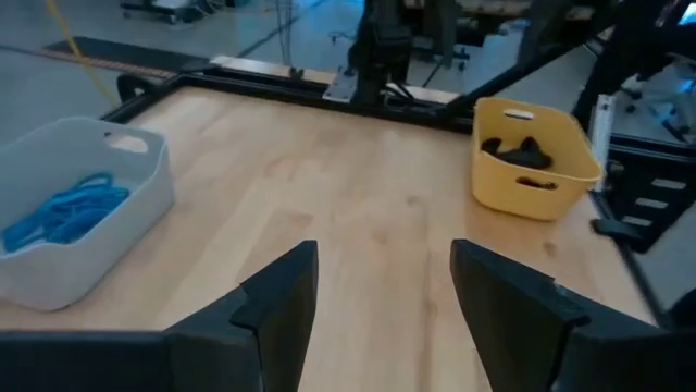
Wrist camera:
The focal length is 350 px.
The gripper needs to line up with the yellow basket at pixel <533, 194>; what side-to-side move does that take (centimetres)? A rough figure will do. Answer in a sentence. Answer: I need to move sideways to line up with the yellow basket at pixel <533, 194>, and the move is 21 centimetres right.
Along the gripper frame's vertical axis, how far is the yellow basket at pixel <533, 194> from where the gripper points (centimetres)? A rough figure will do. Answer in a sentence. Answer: For the arm to point straight at the yellow basket at pixel <533, 194>, its up/down shift in the gripper's own frame is 8 centimetres down.
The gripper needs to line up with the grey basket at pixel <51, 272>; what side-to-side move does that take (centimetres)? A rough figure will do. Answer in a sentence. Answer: I need to move sideways to line up with the grey basket at pixel <51, 272>, and the move is 25 centimetres left.
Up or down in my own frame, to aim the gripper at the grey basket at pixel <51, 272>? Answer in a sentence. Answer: For pointing at the grey basket at pixel <51, 272>, the required vertical shift in the tool frame is down.
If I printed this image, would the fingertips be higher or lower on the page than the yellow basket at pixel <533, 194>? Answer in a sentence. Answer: The fingertips are lower in the image.
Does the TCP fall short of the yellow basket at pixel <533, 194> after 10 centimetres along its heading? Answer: yes
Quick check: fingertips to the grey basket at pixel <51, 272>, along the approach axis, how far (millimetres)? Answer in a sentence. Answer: The approach depth from the fingertips to the grey basket at pixel <51, 272> is about 148 millimetres.
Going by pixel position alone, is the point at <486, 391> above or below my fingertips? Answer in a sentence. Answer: The point at <486, 391> appears below the fingertips in the photo.
